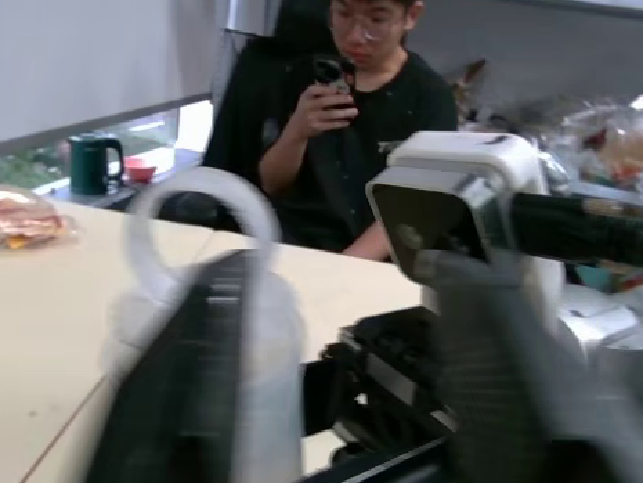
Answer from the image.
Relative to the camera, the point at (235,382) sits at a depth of 7.1 cm.
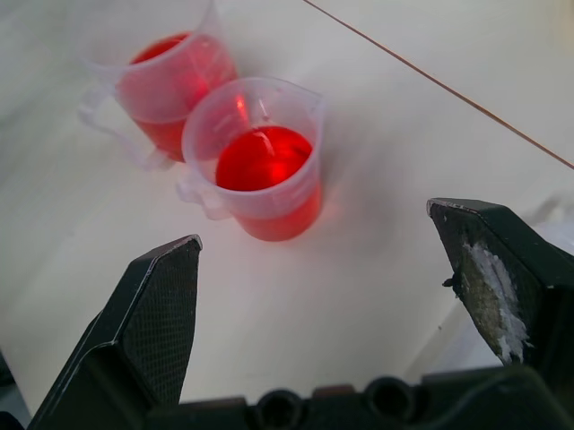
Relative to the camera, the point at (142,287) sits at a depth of 6.9 cm.
